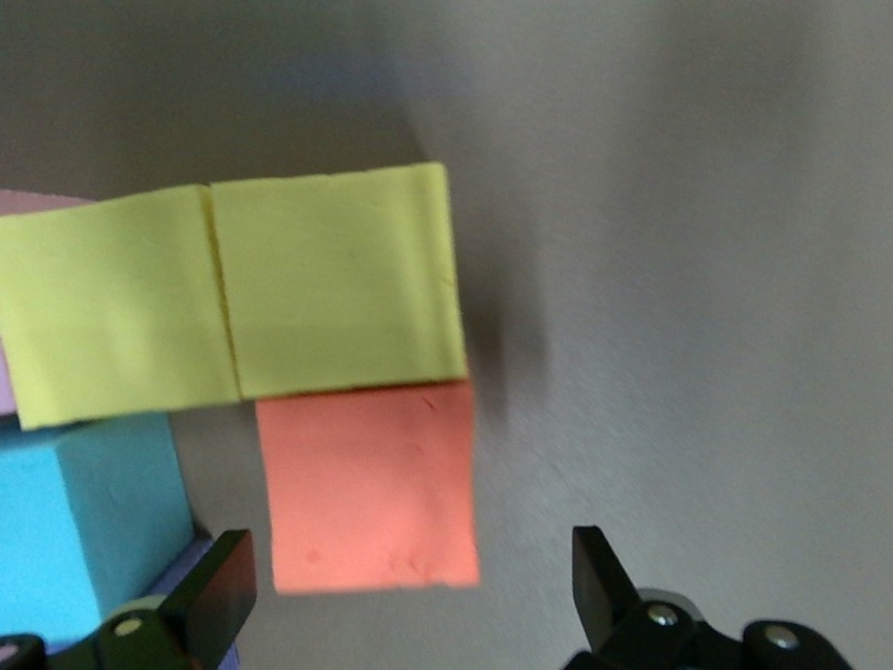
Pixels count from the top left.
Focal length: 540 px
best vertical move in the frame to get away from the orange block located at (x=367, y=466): down
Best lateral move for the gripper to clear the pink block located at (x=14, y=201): right.
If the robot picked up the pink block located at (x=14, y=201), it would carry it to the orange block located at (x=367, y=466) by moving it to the right in the frame.
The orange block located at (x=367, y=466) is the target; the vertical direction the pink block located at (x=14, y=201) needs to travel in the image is down.
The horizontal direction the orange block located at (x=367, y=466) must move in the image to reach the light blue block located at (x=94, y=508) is left.
